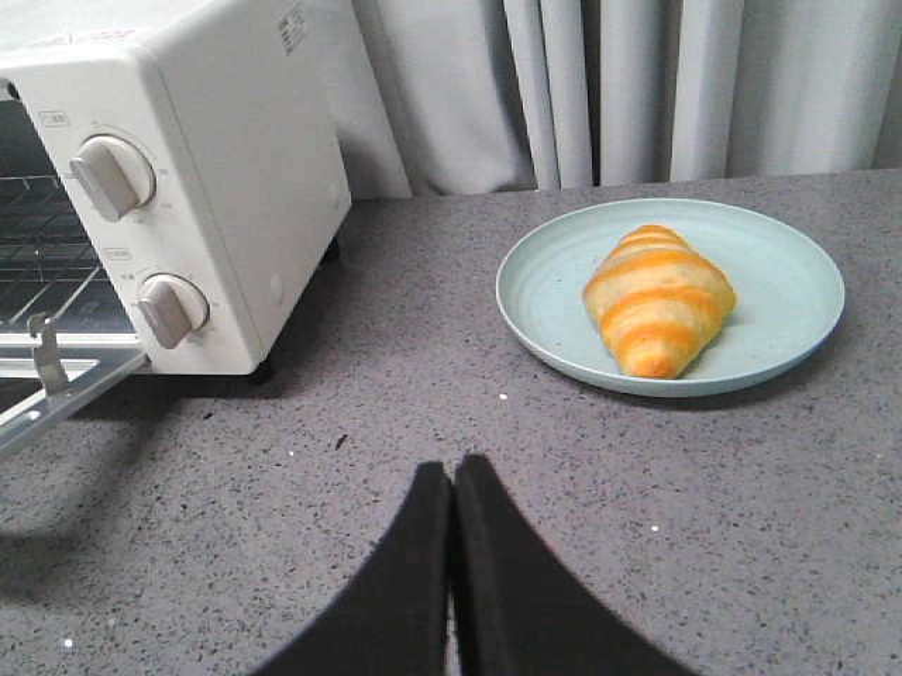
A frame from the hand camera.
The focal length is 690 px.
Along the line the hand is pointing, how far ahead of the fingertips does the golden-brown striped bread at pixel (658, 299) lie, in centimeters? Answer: 25.8 centimeters from the fingertips.
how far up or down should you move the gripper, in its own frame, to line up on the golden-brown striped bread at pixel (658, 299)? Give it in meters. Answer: It's 0.049 meters down in the gripper's frame.
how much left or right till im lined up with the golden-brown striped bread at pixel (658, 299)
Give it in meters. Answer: It's 0.114 meters right.
